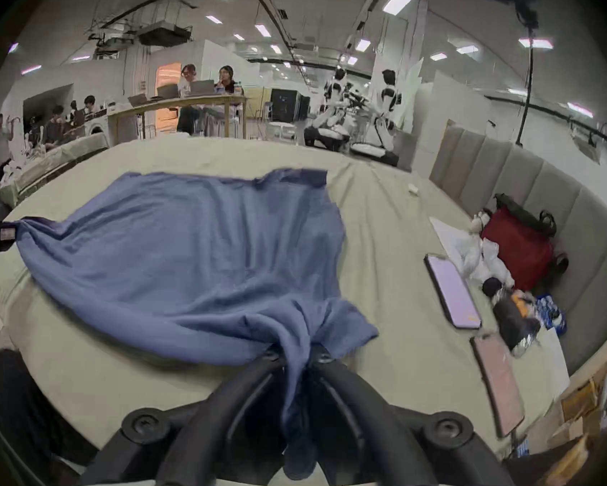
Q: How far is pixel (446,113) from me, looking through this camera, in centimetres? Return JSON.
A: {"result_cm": 203.8}
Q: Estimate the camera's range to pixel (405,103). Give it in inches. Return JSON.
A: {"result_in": 102.9}
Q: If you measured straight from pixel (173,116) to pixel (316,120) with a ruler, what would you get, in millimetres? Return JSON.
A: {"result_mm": 6188}
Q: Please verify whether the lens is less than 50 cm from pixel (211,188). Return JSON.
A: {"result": true}
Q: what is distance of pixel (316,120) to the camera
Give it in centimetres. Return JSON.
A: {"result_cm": 324.4}
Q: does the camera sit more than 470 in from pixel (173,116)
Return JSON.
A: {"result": false}
